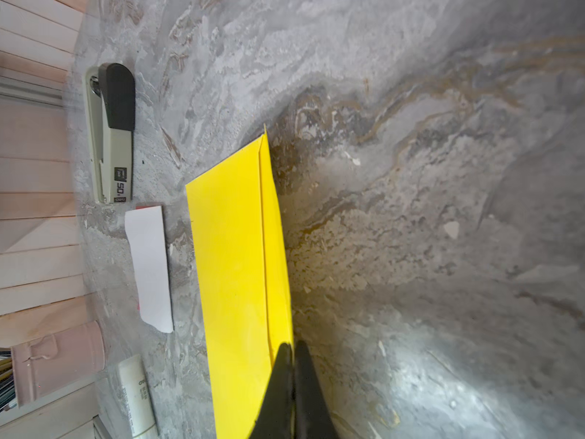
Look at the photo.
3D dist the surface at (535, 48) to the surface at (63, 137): 0.85 m
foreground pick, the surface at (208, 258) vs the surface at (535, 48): the surface at (535, 48)
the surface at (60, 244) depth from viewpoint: 0.58 m
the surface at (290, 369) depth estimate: 0.08 m
